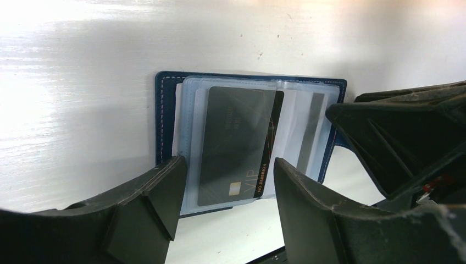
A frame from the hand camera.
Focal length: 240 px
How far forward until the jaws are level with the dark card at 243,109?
Roughly 3.4 cm.

